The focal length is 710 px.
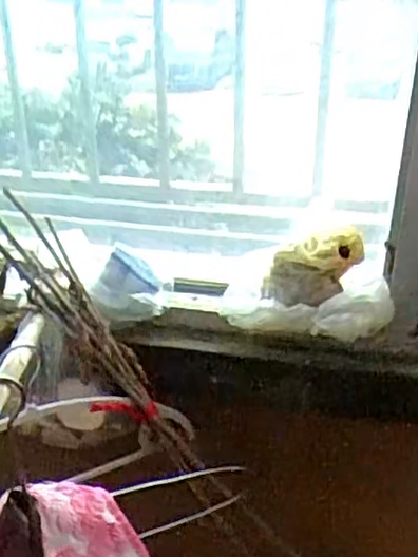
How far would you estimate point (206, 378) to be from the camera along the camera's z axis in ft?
2.527

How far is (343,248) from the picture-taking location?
734mm

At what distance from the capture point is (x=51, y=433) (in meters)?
0.774

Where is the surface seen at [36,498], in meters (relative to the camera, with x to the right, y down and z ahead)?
(-0.163, 0.207, 0.643)

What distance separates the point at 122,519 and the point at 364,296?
0.322m

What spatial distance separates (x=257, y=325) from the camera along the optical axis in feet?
2.411

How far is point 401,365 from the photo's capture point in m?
0.732

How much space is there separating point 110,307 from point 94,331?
0.038 metres

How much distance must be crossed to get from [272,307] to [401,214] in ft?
0.513

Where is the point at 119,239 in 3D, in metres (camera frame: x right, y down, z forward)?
(-0.126, -0.052, 1.011)

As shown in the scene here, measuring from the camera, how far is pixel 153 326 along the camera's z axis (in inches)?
30.50

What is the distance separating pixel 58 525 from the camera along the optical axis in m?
0.641

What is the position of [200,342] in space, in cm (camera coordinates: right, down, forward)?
(-1.0, 6.9, 76.0)

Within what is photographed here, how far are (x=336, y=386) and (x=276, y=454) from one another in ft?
0.366

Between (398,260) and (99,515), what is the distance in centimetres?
39.5

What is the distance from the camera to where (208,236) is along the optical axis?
3.374 feet

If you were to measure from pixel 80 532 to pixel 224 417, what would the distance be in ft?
0.702

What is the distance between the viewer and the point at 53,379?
75.4 cm
